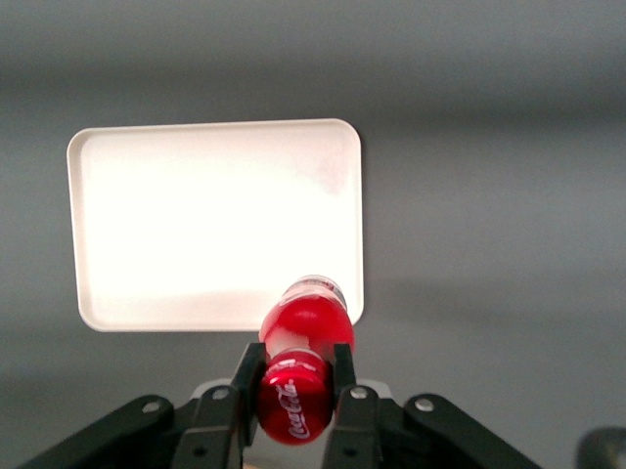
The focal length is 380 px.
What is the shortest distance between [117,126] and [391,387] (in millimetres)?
498

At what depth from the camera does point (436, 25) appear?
460 mm

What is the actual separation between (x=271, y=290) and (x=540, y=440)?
1.346ft

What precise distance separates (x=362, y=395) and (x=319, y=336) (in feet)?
0.215

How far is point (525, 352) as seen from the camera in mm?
489

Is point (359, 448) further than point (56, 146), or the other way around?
point (56, 146)

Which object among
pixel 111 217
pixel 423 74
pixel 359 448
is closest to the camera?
pixel 359 448

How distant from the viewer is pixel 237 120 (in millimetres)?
480

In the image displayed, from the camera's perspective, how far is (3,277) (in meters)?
0.508

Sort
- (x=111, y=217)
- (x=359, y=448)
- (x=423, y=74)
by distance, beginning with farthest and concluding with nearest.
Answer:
1. (x=111, y=217)
2. (x=423, y=74)
3. (x=359, y=448)

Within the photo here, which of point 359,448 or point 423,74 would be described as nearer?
point 359,448

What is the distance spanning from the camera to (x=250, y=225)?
48.9 centimetres

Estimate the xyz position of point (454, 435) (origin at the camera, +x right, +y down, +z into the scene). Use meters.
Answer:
(0.032, 0.047, 0.088)

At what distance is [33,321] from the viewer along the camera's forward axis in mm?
512

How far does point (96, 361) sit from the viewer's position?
0.513 metres

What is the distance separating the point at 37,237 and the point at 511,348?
646 millimetres

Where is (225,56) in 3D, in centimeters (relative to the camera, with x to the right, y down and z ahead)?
(-11.7, -22.7, 47.4)

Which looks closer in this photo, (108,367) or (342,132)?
(342,132)

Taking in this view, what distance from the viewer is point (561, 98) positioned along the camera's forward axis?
461 millimetres

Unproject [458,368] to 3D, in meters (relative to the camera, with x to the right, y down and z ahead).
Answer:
(0.185, 0.177, 0.494)

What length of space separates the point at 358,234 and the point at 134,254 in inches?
11.70

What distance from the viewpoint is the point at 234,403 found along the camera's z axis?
0.107 m

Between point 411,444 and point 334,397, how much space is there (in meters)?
0.035
